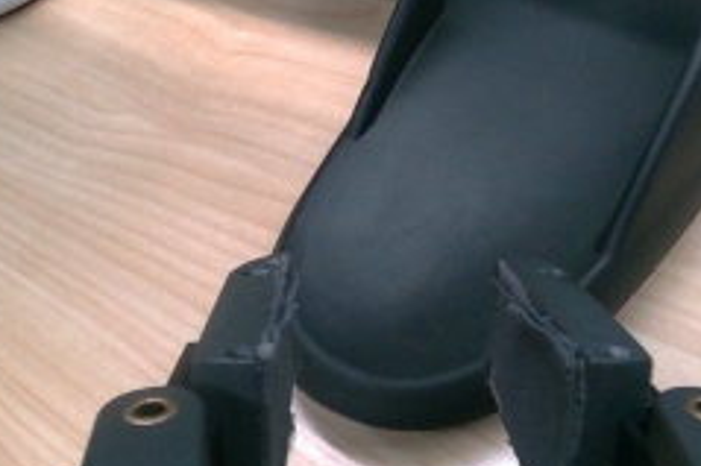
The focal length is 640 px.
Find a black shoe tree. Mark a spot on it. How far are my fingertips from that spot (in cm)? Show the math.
Where the fingertips would meet: pixel (392, 309), depth ~ 11.2 cm
Black shoe tree: pixel (591, 48), depth ~ 18.7 cm
Ahead = object depth - fingertip depth = 18.7 - 11.2 = 7.5 cm
Right of the fingertips ~ 6.5 cm
Down from the fingertips ~ -7.3 cm
Straight-line distance = sqrt(ahead**2 + right**2 + down**2) = sqrt(7.5**2 + 6.5**2 + (-7.3)**2) = 12.3 cm
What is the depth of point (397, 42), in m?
0.194
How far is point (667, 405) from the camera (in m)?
0.071
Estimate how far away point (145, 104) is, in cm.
26.1
